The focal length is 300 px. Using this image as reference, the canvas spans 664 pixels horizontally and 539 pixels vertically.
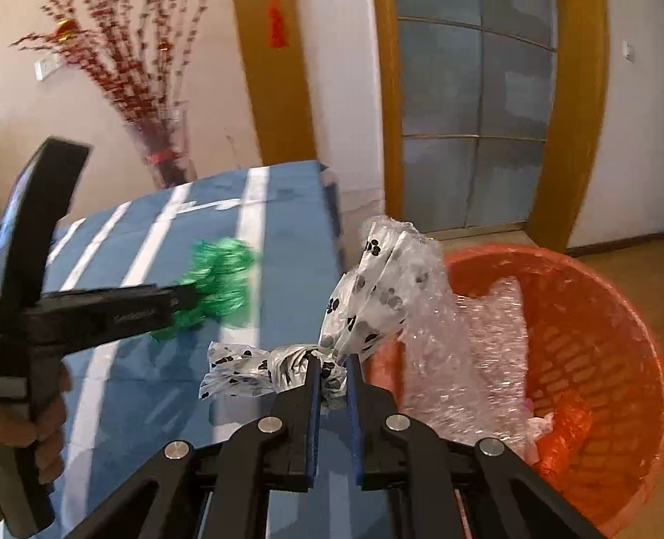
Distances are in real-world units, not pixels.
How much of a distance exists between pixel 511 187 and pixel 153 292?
1638mm

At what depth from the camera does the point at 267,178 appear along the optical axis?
0.431m

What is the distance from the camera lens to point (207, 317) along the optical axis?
0.744 feet

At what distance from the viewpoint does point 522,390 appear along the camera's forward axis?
6.22 inches

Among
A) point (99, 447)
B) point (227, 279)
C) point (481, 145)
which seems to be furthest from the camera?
point (481, 145)

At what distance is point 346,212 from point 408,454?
3.163 ft

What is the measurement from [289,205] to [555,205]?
4.845ft

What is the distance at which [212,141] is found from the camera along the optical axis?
77.6 centimetres

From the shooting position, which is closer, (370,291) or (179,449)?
(179,449)

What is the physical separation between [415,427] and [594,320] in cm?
29.8

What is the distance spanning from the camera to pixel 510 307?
208 millimetres

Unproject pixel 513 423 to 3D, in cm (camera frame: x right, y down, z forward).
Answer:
(11.1, 9.3, 14.4)

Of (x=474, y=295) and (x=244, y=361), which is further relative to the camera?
(x=474, y=295)

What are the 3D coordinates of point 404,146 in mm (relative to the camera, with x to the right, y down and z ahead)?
(300, -517, 1170)

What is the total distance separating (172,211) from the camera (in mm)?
391

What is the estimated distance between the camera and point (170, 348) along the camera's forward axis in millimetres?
205

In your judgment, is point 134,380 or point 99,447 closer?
point 99,447

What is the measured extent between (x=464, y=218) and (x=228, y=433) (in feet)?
5.019

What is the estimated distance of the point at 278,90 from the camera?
701mm

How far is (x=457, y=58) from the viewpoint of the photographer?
92.3 centimetres

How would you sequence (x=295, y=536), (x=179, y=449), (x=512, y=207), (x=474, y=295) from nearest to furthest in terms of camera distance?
(x=179, y=449) < (x=295, y=536) < (x=474, y=295) < (x=512, y=207)

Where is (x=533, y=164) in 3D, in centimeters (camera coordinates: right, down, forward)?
(102.7, -56.0, 125.0)

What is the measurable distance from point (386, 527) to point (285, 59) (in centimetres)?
87.5
